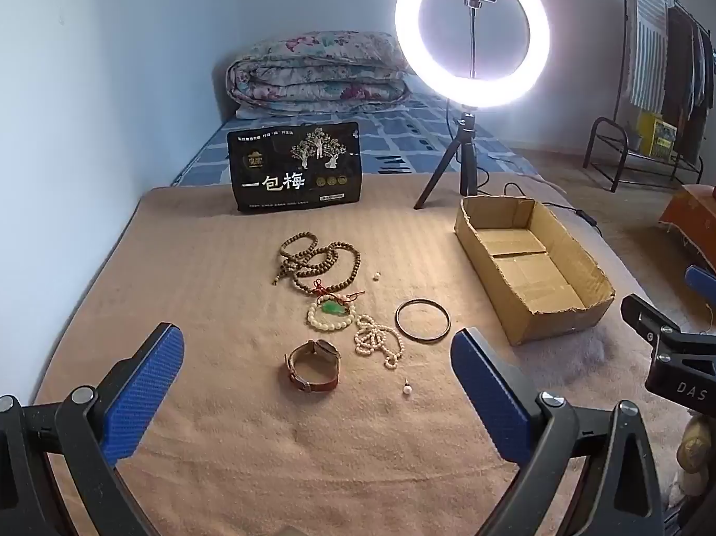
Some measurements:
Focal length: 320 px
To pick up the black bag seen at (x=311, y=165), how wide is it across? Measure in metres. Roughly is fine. 0.15
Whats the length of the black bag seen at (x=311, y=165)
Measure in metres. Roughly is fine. 0.23
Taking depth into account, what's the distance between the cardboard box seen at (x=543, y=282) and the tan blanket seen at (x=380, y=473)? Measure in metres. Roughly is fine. 0.35
